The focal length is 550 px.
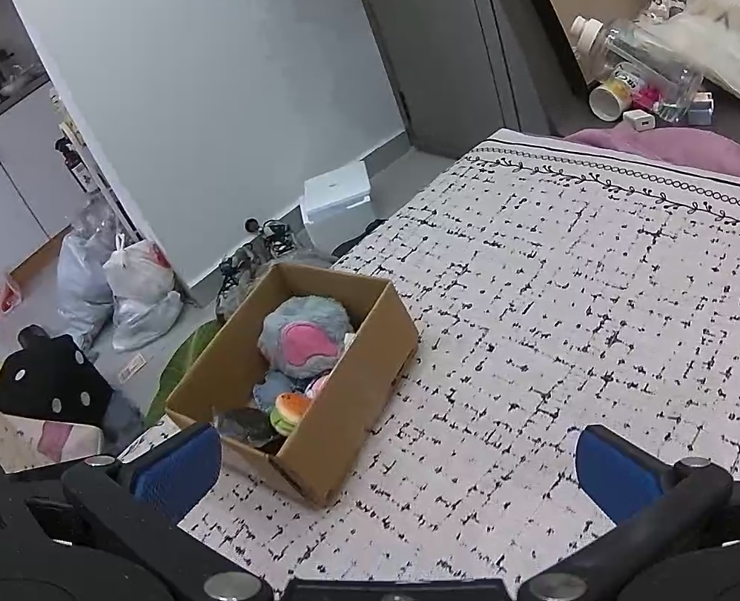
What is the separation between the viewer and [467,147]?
5.462ft

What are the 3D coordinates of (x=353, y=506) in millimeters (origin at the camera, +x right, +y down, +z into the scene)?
(-15, 175, 449)

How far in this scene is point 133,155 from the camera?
4.314 feet

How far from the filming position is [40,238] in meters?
2.229

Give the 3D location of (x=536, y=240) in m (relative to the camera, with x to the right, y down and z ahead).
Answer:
(0.185, -0.067, 0.595)

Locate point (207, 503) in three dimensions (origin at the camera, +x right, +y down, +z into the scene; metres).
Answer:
(-0.159, 0.198, 0.499)

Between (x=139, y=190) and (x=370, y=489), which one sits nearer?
(x=370, y=489)

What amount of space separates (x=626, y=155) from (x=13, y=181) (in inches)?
94.83

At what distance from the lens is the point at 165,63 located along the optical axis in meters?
1.276

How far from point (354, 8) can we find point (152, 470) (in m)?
1.717

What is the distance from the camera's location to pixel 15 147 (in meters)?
2.006

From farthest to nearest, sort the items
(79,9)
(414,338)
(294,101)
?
(294,101)
(79,9)
(414,338)

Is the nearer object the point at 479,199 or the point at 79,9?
the point at 479,199

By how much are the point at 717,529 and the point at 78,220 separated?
180.7 cm

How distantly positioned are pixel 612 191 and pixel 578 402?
0.966 ft

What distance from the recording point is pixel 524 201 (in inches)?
25.58

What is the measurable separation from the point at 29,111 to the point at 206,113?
125.1 centimetres

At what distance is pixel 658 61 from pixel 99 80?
124.1 cm

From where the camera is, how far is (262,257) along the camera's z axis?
147.4 cm

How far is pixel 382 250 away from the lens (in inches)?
26.80

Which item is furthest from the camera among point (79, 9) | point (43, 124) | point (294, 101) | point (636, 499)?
point (43, 124)

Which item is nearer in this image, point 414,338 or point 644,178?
point 414,338

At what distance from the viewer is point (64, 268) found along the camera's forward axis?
1.545 meters
